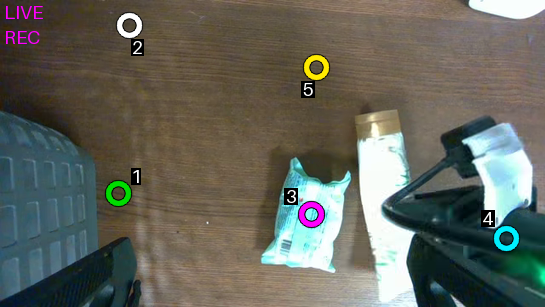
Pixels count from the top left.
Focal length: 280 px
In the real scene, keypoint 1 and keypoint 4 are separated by 37.4 cm, point to point.
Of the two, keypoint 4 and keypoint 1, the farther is keypoint 1.
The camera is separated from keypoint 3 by 30.9 cm.
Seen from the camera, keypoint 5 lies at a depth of 35.3 cm.
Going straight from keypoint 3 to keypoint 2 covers 32.4 cm.
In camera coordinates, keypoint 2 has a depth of 34.7 cm.
